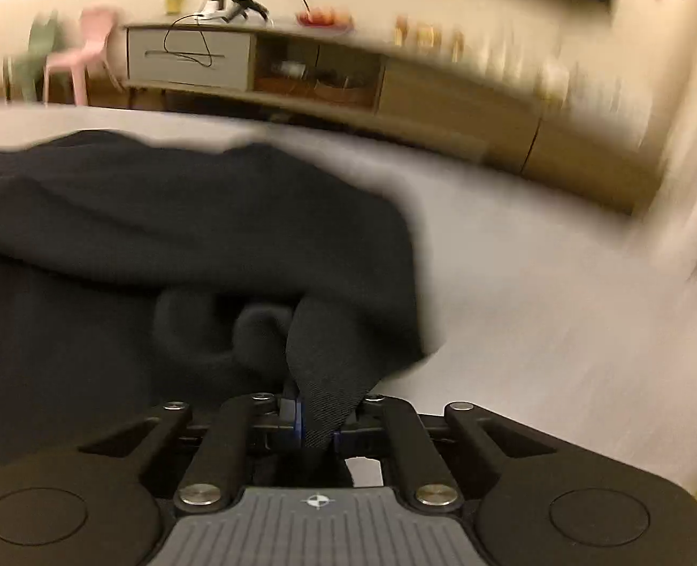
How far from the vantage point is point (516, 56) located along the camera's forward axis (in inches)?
48.59

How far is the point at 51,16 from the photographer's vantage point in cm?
141.6

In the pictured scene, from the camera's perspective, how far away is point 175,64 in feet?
4.26

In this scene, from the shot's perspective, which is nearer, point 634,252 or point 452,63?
point 634,252

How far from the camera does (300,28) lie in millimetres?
1276

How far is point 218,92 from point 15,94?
1531 millimetres

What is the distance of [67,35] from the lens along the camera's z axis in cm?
150.4

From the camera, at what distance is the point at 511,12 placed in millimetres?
1219

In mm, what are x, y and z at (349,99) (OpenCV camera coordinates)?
(11, -673, 1360)

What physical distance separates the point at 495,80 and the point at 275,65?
835 mm

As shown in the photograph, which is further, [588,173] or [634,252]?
[588,173]

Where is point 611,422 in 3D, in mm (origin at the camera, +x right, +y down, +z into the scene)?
(177, 92, 214)

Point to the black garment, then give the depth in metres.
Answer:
(120,225), 0.177 metres

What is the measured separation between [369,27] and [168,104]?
3.077ft

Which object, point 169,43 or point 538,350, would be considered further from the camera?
point 169,43

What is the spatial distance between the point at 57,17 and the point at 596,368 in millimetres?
2670

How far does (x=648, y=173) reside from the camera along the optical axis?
1170mm

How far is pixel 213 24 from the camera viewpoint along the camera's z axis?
1.19 metres
